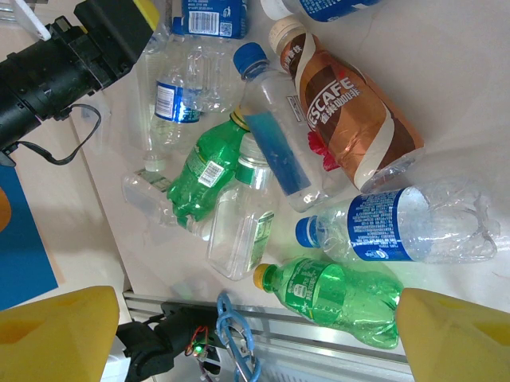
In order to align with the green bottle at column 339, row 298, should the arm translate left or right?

right

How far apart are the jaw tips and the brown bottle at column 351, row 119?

approx. 16.2 centimeters

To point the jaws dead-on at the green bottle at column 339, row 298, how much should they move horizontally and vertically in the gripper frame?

7.3 centimeters right / 13.6 centimeters down

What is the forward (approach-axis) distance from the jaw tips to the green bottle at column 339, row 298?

approx. 13.5 centimeters

